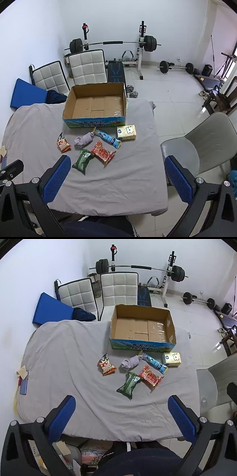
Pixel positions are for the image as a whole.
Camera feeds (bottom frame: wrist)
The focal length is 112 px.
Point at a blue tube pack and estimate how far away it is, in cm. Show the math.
Location: (154, 363)
Edges: (139, 351), (166, 371)
Span in pixels = √((166 − 139)² + (371 − 351)²) = 34 px
Real span ≈ 17.0 cm
Depth = focal length × real span / span in pixels = 112 × 17.0 / 34 = 56.0 cm
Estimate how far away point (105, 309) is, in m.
1.14
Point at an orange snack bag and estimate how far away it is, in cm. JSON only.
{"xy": [106, 365], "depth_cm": 52.1}
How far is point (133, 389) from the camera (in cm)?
50.1
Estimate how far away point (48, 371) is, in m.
0.53
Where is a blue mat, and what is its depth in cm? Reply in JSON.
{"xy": [49, 309], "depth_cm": 72.9}
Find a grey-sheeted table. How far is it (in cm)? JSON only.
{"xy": [62, 352], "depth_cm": 57.8}
